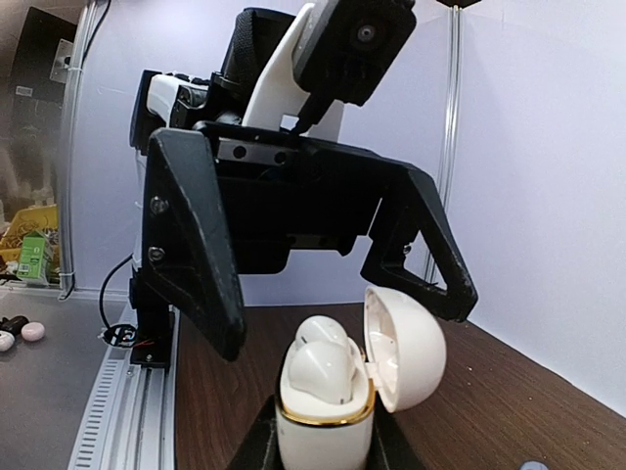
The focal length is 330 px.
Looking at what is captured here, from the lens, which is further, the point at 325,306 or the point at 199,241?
the point at 325,306

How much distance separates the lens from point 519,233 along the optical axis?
69.5 centimetres

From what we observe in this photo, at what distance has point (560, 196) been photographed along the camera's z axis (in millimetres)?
586

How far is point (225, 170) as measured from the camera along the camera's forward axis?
0.143 m

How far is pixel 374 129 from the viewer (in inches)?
33.18

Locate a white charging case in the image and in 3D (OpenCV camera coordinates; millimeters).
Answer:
(323, 436), at (1, 39, 56)

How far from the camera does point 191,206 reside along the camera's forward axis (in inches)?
3.49

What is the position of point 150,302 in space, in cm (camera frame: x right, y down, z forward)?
(-28.7, 11.9, 51.2)

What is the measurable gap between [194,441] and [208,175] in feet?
1.249

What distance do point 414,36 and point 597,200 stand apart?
657 mm

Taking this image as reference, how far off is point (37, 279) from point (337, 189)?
83.8 cm

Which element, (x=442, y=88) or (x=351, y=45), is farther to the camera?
(x=442, y=88)

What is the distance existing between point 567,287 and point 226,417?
688 millimetres

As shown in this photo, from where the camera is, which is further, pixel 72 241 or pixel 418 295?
pixel 72 241

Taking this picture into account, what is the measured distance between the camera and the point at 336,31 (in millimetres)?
104

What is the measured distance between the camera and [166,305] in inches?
21.20

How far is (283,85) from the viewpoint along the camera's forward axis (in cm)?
14.0

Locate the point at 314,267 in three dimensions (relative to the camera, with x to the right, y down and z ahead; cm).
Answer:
(-0.8, 8.9, 84.2)
